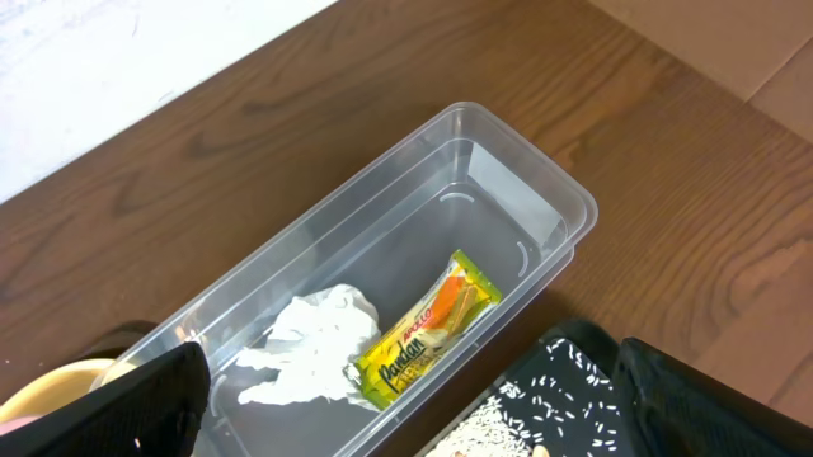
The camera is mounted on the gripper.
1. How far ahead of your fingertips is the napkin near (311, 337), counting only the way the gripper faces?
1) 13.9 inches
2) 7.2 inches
2
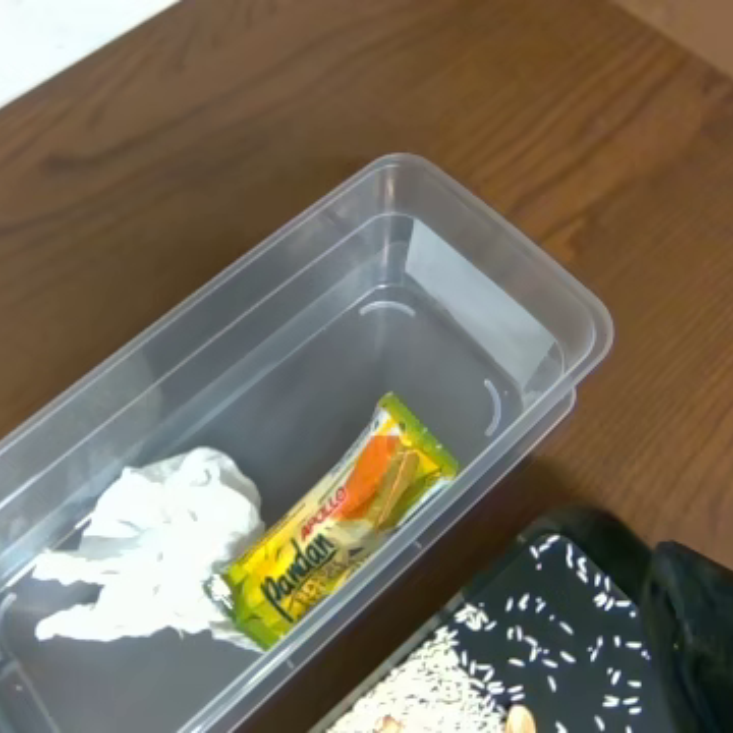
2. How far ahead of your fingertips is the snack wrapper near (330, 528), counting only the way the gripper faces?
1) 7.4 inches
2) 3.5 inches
1
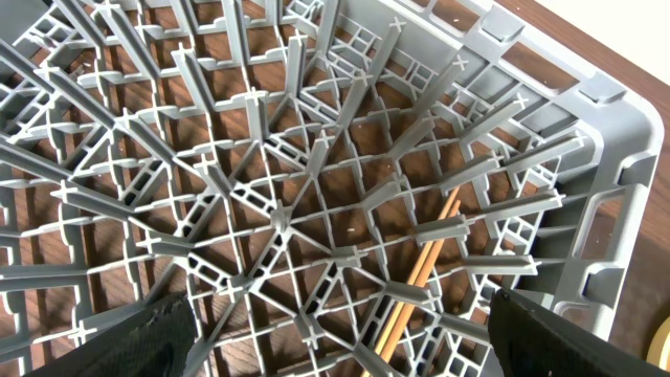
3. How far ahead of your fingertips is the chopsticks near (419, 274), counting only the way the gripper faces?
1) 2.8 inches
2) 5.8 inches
2
